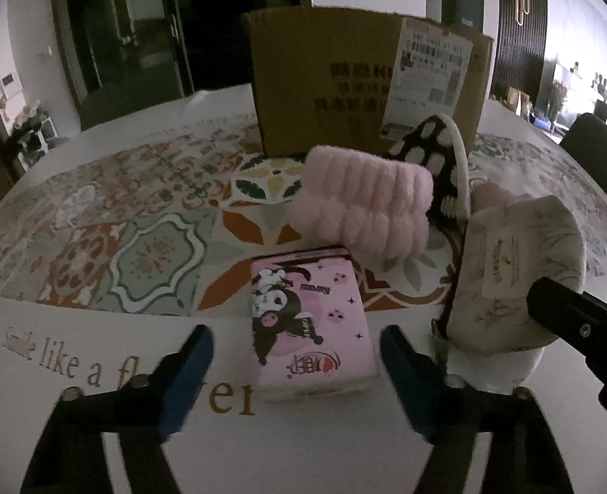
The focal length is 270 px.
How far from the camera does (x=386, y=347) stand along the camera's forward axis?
0.098 m

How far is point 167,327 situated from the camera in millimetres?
140

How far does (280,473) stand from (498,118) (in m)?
0.656

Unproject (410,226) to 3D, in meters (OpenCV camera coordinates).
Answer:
(0.057, -0.011, 0.132)

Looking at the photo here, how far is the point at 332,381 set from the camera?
0.313ft

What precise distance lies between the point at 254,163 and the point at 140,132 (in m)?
0.322

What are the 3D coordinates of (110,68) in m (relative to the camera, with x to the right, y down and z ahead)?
(-1.230, -1.181, 1.088)

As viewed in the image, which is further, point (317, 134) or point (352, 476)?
point (317, 134)

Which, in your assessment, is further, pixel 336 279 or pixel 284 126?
pixel 284 126

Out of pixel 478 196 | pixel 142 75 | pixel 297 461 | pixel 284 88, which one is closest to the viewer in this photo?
pixel 297 461

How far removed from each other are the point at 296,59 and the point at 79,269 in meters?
0.263

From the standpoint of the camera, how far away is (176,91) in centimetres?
57.1

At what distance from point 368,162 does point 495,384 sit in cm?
14.0

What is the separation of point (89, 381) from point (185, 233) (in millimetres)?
133

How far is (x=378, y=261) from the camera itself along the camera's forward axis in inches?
6.60

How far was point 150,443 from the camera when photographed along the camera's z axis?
4.5 centimetres

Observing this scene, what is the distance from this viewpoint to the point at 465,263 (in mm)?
144

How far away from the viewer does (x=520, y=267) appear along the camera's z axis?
0.105 metres

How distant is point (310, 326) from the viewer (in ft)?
0.360

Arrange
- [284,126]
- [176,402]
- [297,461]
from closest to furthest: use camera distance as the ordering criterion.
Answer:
[176,402] < [297,461] < [284,126]

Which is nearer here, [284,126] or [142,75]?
[284,126]

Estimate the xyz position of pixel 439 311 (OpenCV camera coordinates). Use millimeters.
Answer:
(80, 37, 140)

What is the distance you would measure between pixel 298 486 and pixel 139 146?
459mm
